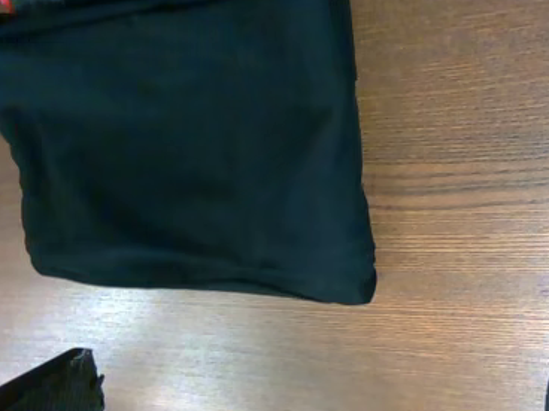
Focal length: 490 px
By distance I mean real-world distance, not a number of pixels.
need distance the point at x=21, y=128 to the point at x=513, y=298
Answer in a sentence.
The distance is about 34.8 centimetres.
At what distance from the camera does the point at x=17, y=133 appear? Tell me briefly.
Roughly 35.8 centimetres from the viewpoint.
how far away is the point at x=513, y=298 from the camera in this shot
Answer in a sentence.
Its depth is about 27.8 centimetres.
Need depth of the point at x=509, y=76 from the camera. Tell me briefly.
Approximately 24.0 centimetres.
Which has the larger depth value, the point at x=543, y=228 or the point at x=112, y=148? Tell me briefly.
the point at x=112, y=148
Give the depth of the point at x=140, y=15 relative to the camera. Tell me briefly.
Looks like 29.2 centimetres.
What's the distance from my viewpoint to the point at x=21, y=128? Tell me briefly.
About 35.8 centimetres.
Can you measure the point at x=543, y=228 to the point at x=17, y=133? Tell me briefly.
Just about 35.2 centimetres.
